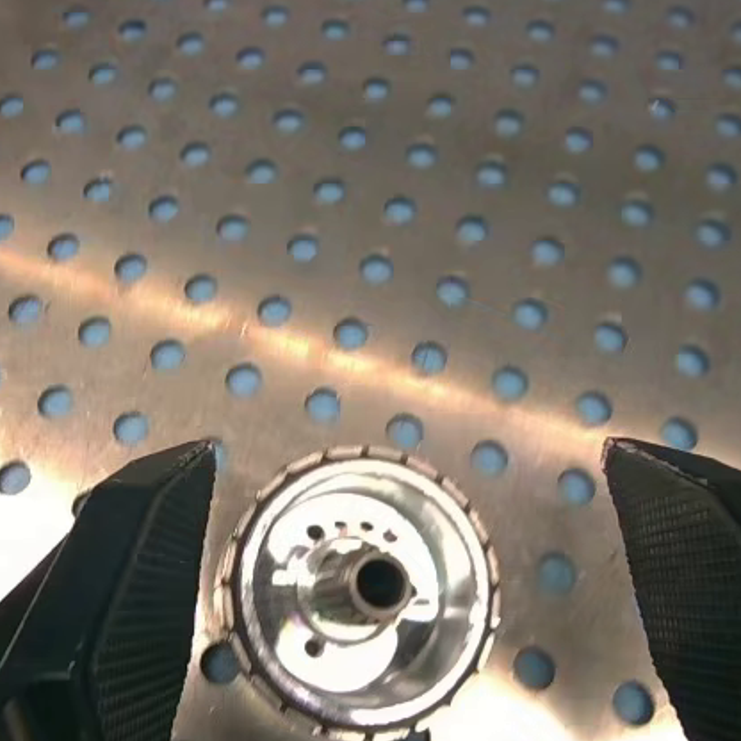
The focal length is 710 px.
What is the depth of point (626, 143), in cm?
16.1
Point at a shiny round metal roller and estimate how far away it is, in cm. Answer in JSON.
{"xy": [364, 590], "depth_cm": 11.3}
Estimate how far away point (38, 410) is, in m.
0.133
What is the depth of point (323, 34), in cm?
17.5
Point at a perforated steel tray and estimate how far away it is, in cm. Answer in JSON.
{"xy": [480, 223], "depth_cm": 15.1}
